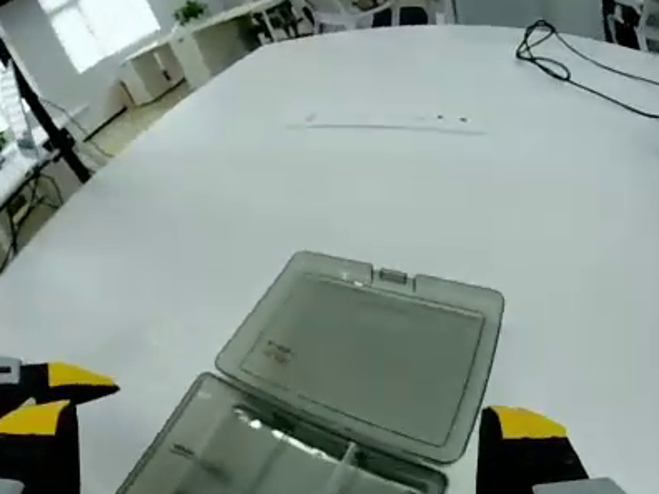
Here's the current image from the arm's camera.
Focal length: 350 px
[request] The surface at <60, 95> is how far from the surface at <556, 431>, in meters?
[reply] roughly 5.002 m
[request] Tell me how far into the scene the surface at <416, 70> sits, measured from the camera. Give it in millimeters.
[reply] roughly 569 mm
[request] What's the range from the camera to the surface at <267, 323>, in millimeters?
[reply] roughly 241 mm
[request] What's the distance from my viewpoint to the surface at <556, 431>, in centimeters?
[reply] roughly 7.2 cm
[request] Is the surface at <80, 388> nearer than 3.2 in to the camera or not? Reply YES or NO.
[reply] NO
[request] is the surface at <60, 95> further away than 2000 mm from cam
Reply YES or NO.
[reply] YES
